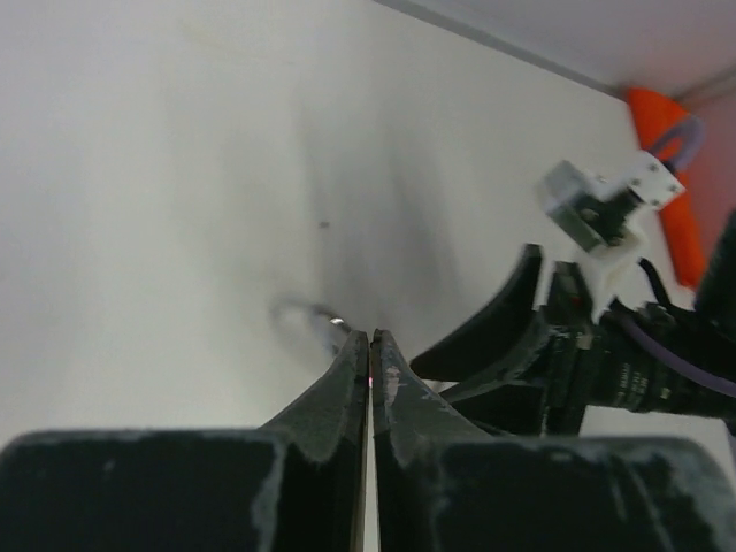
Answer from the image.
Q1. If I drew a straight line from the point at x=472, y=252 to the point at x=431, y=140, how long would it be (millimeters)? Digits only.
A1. 108

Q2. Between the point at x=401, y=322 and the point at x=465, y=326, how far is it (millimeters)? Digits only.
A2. 71

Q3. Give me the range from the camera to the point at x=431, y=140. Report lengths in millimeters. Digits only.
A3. 450

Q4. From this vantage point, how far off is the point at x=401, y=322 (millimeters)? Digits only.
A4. 384

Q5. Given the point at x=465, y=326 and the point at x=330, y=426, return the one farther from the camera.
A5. point at x=465, y=326

